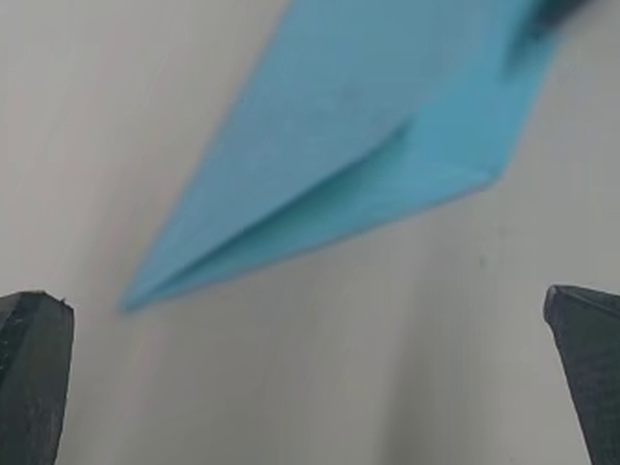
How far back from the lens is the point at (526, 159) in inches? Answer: 8.1
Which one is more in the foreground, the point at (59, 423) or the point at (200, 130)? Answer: point at (59, 423)
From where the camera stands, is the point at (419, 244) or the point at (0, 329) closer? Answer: point at (0, 329)
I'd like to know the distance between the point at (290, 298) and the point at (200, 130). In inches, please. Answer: 2.4
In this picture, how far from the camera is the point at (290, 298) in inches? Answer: 7.6
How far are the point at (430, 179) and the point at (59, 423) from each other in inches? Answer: 5.0
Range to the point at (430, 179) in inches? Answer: 7.7
